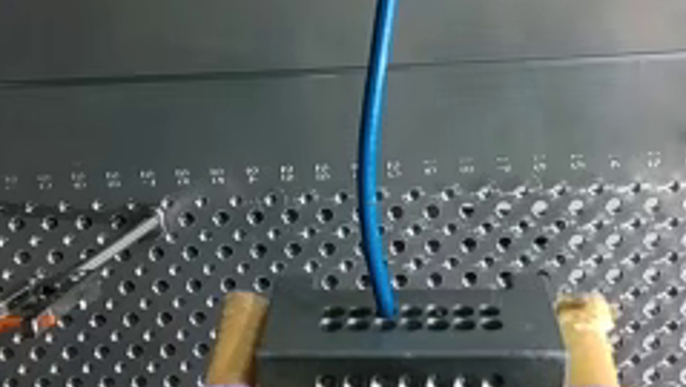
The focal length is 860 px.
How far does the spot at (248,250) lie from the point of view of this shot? about 0.498 m
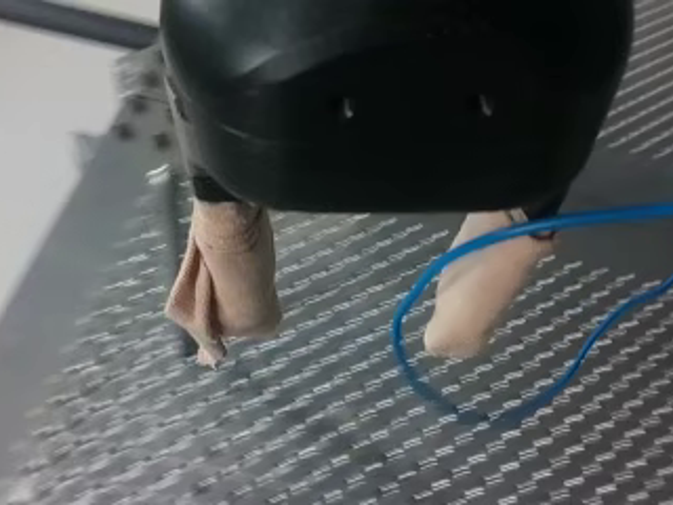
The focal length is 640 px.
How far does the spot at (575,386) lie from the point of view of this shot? about 0.416 m
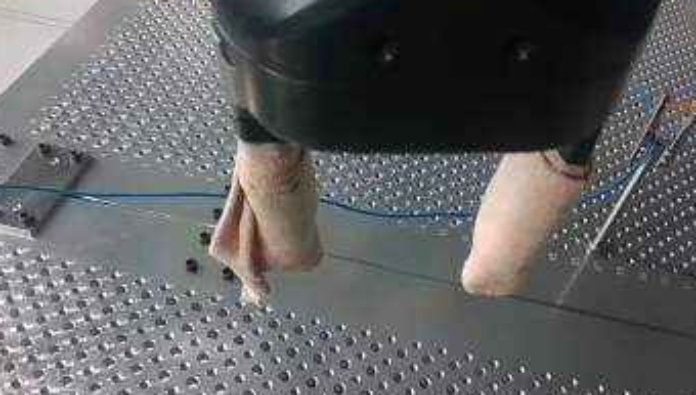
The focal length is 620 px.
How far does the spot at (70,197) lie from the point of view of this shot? about 0.542 m
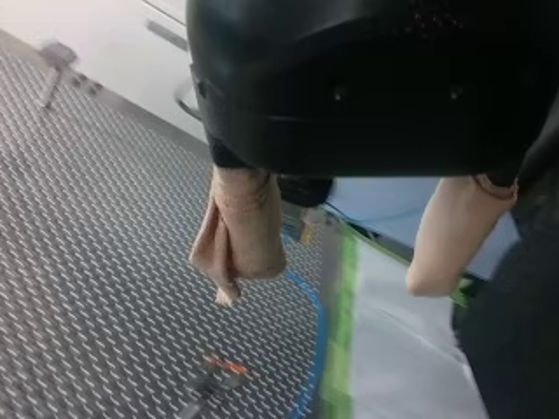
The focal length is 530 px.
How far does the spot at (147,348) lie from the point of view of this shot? about 0.622 m
